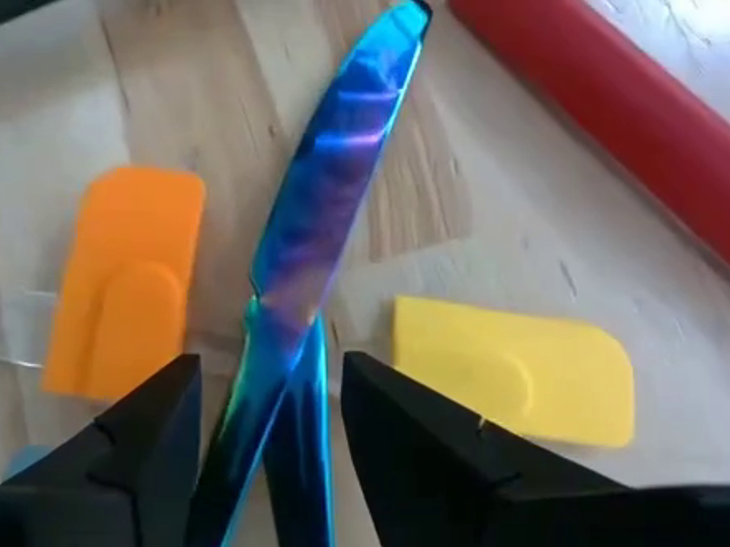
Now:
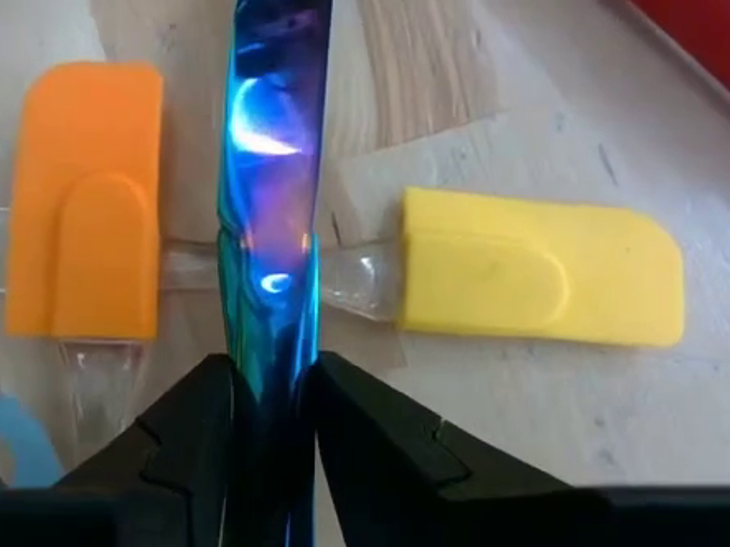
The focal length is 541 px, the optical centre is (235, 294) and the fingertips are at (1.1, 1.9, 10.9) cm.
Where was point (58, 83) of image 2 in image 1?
[115, 182]
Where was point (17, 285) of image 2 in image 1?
[58, 352]
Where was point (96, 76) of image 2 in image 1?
[149, 178]
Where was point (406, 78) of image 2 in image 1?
[394, 200]
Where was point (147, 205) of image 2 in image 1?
[180, 291]
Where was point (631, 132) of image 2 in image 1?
[589, 250]
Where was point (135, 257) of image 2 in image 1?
[165, 335]
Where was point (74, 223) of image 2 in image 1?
[114, 302]
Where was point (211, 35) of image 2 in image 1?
[226, 159]
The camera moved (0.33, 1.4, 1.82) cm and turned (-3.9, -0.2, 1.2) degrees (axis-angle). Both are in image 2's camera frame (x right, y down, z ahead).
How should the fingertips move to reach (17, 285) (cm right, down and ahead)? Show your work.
In image 1: (58, 352)
Lens distortion: small
Corrected for the turn = (58, 352) rotated by (3.9, 0.2, -1.2) degrees = (62, 319)
Shift in x = 62 - 17 = 45 px
Pixels from centre = 62 - 235 = -173 px
Depth = (focal length * move right - pixels from centre * move ahead) / shift = (541 * 0.33 - (-173) * 1.82) / 45 = (178.53 - (-314.86)) / 45 = 493.39 / 45 = 11.0 cm
Right of the camera = (x - centre x) * depth / focal length = (17 - 235) * 11.0 / 541 = -4.4 cm
Down from the camera = (y - centre y) * depth / focal length = (285 - 294) * 11.0 / 541 = -0.2 cm
From the fingertips = (right, down, depth) - fingertips = (-4.4, -0.2, 11.0) - (1.1, 1.9, 10.9) = (-5.5, -2.1, 0.1) cm
Between the fingers? no
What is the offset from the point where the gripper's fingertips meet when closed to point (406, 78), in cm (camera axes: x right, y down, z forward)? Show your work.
In image 1: (394, 200)
Lens distortion: small
Corrected for the turn = (394, 200) rotated by (3.9, 0.2, -1.2) degrees = (396, 158)
Shift in y = 158 - 78 = 80 px
Pixels from centre = 158 - 294 = -136 px
Depth = (focal length * move down - pixels from centre * move ahead) / shift = (541 * 1.4 - (-136) * 1.82) / 80 = (757.4 - (-247.52)) / 80 = 1004.92 / 80 = 12.6 cm
Right of the camera = (x - centre x) * depth / focal length = (406 - 235) * 12.6 / 541 = 4.0 cm
Down from the camera = (y - centre y) * depth / focal length = (78 - 294) * 12.6 / 541 = -5.0 cm
From the fingertips = (right, down, depth) - fingertips = (4.0, -5.0, 12.6) - (1.1, 1.9, 10.9) = (2.9, -6.9, 1.7) cm
Between the fingers? no
